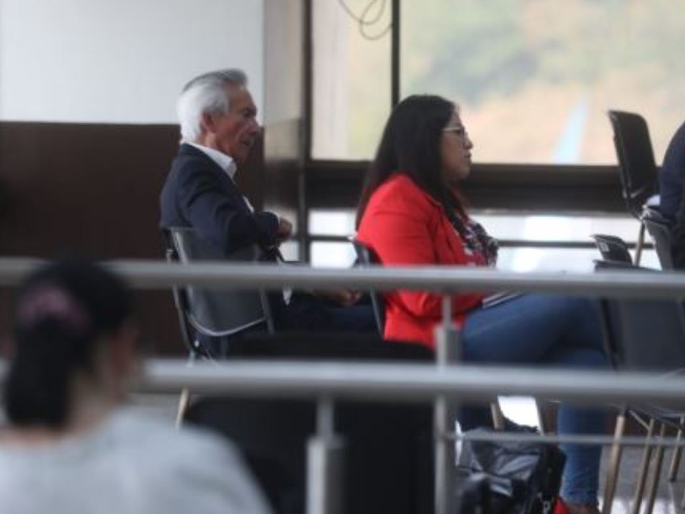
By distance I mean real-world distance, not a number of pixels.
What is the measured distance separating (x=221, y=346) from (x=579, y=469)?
1.11 meters

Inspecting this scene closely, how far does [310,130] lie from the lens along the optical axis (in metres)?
18.1

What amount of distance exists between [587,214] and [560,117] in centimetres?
50

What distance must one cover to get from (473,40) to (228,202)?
7532 millimetres

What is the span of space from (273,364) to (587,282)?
4.13 feet

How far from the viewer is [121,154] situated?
1509 cm

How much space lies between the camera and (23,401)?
3.96 meters

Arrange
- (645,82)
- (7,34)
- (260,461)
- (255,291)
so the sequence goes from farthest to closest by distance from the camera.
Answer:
(645,82) → (7,34) → (255,291) → (260,461)

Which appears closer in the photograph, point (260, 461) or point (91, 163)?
point (260, 461)

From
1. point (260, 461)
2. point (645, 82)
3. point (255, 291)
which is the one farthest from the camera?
point (645, 82)

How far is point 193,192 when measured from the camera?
1071 cm

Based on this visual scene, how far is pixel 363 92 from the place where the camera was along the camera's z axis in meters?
18.1

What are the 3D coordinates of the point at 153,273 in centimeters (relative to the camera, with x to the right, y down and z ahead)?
(-30, 3, 616)

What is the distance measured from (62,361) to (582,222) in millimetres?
13947

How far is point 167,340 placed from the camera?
15210mm

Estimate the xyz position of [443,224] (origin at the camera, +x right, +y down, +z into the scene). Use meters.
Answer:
(0.26, -0.08, 10.03)

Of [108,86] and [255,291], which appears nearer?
[255,291]

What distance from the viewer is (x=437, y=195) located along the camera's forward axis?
1013 centimetres

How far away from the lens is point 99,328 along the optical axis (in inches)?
157

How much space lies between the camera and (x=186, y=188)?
10.7 metres

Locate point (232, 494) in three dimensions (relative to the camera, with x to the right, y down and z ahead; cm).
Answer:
(-12, 25, 410)

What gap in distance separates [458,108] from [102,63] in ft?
14.5

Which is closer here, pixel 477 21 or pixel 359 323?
pixel 359 323
